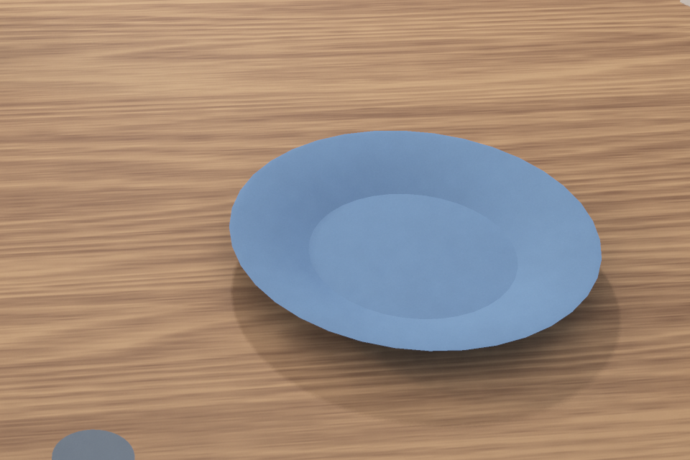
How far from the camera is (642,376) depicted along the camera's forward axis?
1.045 m

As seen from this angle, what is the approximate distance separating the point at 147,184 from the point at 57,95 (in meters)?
0.094

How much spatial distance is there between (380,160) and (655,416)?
0.215 m

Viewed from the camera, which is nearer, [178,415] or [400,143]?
[178,415]

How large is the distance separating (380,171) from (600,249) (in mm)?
124

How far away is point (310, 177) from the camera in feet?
3.728

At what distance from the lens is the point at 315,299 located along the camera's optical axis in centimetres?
105.6

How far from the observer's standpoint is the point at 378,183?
1145 mm

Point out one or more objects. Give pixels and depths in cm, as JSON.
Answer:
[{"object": "plate", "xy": [415, 240], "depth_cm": 111.3}]

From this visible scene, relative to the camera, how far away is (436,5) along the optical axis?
1310 millimetres

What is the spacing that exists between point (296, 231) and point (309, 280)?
4.0 cm

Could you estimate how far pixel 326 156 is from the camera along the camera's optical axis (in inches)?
45.22

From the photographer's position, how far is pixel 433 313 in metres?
1.066

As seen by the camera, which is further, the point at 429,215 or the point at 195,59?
the point at 195,59

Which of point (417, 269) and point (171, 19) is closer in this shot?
point (417, 269)

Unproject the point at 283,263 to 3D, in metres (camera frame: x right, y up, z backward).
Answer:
(-0.029, -0.016, -1.078)

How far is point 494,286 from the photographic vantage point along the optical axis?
108.7cm

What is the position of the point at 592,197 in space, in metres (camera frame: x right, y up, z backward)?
(0.127, 0.017, -1.162)
